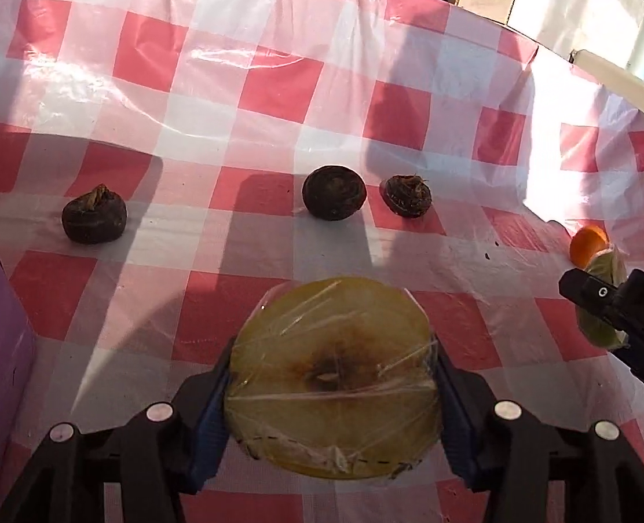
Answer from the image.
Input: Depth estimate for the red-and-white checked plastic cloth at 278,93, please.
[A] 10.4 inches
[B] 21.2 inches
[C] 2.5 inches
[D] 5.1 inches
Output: A
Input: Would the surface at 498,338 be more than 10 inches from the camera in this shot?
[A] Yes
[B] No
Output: B
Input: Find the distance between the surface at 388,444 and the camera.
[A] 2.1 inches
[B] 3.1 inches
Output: B
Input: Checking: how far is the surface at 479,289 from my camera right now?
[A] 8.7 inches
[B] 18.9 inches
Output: A
